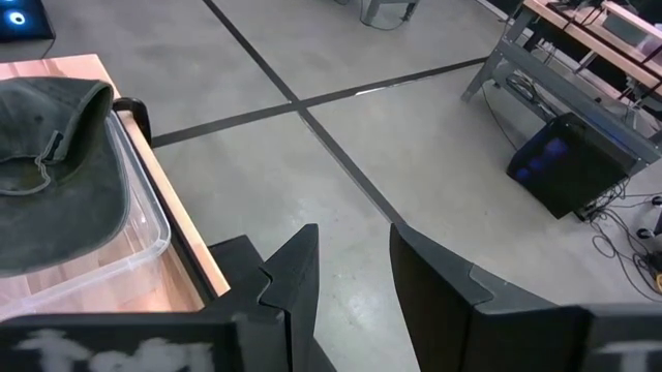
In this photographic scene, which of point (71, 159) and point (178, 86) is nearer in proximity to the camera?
point (71, 159)

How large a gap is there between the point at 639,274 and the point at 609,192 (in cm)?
53.9

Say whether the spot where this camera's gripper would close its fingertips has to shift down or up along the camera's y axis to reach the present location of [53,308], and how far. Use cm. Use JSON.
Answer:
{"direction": "down", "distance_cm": 10.6}

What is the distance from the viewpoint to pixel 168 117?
178.4 centimetres

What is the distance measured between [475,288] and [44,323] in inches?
2.62

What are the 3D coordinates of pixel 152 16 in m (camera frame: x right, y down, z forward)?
(-1.215, -1.153, 2.290)

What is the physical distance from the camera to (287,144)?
75.25 inches

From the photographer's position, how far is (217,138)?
1789 millimetres

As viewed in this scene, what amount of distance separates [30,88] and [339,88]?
212.8 centimetres

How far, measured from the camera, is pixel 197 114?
6.099 ft

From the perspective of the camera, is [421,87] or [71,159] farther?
[421,87]

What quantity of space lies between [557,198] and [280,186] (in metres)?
1.783

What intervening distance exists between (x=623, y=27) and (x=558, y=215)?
1.214m

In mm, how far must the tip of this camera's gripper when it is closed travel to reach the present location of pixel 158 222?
343

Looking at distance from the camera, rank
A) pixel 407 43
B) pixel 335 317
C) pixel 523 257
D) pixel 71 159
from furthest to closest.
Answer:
pixel 407 43 > pixel 523 257 > pixel 335 317 > pixel 71 159

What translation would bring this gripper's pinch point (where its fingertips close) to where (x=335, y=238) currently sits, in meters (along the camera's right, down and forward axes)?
(0.018, 0.242, 1.515)

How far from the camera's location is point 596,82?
351.8 centimetres

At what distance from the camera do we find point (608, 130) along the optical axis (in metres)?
2.046

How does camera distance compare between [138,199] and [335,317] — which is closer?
[138,199]

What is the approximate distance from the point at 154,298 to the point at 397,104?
226.1 cm

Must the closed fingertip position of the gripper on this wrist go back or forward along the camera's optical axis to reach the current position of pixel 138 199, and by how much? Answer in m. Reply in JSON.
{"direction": "forward", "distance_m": 0.293}

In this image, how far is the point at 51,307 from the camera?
0.327 m

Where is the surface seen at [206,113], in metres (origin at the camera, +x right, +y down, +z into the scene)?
(-0.690, -0.397, 1.882)

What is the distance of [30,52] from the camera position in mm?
1800

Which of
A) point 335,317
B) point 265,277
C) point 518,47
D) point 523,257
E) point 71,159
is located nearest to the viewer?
point 265,277

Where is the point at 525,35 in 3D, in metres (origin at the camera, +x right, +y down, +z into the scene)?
(1.507, -1.141, 2.563)

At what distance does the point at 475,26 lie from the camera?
3897 mm
